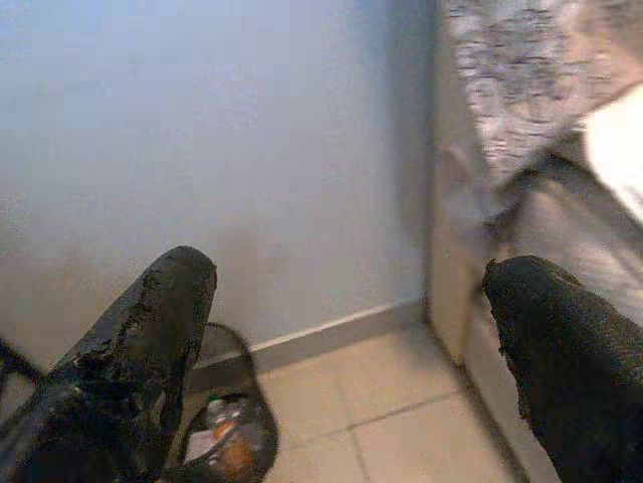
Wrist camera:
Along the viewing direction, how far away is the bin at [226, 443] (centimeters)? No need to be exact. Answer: 75 centimeters
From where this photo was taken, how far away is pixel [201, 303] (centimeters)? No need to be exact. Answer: 9 centimeters
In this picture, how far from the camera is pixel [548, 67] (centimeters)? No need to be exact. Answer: 36 centimeters
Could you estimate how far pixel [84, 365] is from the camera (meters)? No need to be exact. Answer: 0.06 meters
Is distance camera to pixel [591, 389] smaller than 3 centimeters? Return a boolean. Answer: False
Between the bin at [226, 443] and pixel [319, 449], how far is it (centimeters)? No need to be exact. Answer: 17 centimeters
